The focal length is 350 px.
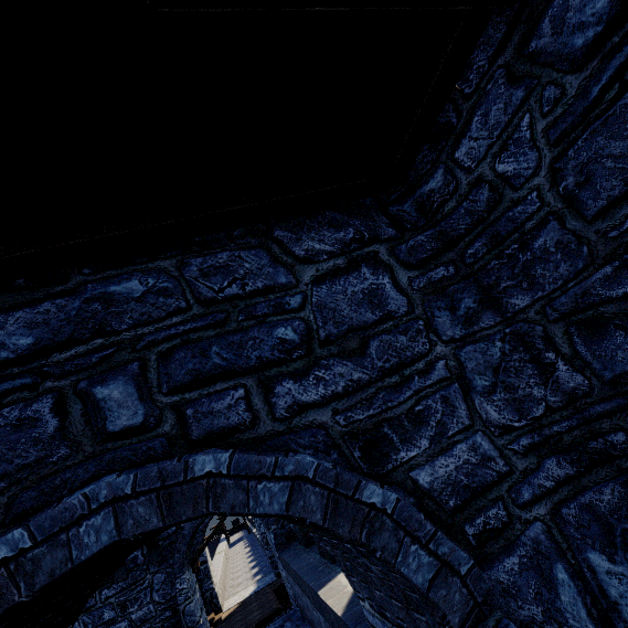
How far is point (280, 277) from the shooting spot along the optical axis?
8.70 feet

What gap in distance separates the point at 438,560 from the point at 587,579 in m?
0.98

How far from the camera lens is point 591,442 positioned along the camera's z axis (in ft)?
7.90

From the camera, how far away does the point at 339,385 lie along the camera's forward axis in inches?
92.2

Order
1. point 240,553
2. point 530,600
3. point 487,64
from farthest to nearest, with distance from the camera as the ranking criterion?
point 240,553 → point 487,64 → point 530,600

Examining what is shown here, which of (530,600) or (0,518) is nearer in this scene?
(0,518)

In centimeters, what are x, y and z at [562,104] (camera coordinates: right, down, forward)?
(144, -122, 209)

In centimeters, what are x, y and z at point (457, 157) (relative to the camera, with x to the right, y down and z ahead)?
(113, -124, 282)

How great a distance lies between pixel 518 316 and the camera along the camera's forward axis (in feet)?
8.81

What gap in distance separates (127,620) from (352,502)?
12835 millimetres

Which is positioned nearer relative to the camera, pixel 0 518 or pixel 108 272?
pixel 0 518

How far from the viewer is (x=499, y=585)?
1.98 meters

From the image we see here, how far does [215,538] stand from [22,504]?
65.6m

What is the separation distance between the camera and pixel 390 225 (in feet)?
10.3

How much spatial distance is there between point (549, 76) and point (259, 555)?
107 ft

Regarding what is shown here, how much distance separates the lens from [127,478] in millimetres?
1771

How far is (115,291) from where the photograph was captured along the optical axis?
91.9 inches

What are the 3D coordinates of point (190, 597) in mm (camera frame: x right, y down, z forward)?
(-3773, 8638, 10657)

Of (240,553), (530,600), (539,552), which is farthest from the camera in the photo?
(240,553)

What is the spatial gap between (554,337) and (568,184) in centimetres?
102

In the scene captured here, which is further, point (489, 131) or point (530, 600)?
point (489, 131)

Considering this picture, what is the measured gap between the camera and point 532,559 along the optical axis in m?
2.08

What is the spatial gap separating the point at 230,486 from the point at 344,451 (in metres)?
0.70
